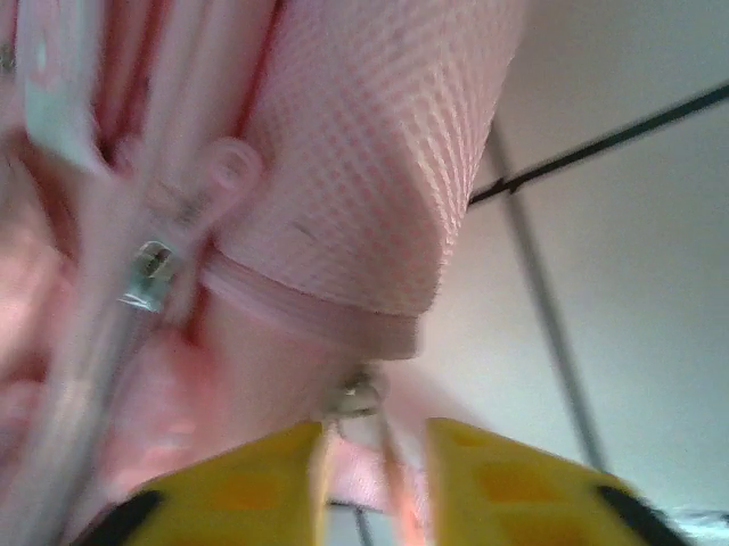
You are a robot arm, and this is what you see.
whats closer to the camera pixel <613, 415> or pixel <439, 415>
A: pixel <613, 415> B: pixel <439, 415>

A

whats closer to the camera pixel <728, 134> or pixel <153, 487>
A: pixel <728, 134> B: pixel <153, 487>

B

whats closer to the camera pixel <575, 334> or pixel <247, 175>
A: pixel <247, 175> B: pixel <575, 334>

A

Between pixel <247, 175> and pixel <613, 415>, how far is it?
A: 11.6 centimetres B: 23.1 centimetres

A

What's the depth to pixel <670, 360>?
A: 18.7 centimetres B: 11.5 centimetres

B

